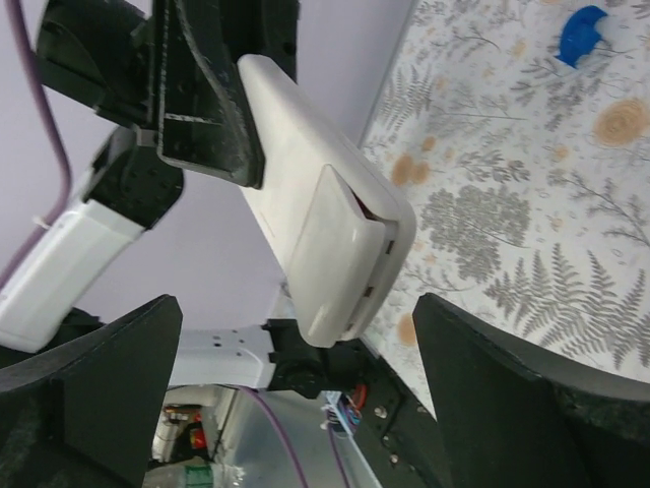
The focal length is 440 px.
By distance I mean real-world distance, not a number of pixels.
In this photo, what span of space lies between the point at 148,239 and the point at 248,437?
1.507 ft

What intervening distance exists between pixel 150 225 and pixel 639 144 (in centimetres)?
39.6

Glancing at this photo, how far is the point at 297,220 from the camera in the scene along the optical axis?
148 millimetres

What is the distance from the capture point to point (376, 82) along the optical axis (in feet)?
2.462

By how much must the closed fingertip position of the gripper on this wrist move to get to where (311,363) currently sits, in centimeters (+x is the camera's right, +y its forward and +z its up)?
(-0.8, 38.3, -12.5)

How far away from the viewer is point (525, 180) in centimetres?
44.7

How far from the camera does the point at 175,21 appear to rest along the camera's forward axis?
0.683 feet

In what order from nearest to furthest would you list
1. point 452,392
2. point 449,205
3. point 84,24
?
point 452,392
point 84,24
point 449,205

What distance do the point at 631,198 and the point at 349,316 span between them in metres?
0.335

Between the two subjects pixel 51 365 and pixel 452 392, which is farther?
pixel 452 392

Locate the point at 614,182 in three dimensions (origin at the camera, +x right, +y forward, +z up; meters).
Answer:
(0.237, 0.373, 0.050)

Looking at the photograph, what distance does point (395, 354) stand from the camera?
559 millimetres

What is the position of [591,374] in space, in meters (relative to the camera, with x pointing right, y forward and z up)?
(0.049, 0.082, -0.024)

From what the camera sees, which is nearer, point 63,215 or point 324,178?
point 324,178

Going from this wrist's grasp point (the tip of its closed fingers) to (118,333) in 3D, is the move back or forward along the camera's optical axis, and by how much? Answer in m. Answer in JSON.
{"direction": "back", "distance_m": 0.049}

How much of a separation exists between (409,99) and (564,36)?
0.253 meters

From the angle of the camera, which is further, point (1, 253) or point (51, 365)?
point (1, 253)

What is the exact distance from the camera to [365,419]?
1.888 ft

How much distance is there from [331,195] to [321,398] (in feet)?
1.995

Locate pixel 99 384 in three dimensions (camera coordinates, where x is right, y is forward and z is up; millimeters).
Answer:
(-47, 88, -29)

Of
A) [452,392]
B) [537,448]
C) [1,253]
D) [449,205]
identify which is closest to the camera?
[537,448]

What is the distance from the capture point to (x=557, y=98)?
0.434 m

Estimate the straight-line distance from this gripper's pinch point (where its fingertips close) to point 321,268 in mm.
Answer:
22

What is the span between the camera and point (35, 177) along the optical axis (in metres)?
0.628

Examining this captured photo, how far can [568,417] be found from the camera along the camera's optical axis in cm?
6.7

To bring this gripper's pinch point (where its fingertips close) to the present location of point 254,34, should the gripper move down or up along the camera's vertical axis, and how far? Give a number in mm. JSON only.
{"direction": "up", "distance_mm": 130}

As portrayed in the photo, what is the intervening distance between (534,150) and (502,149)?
40 millimetres
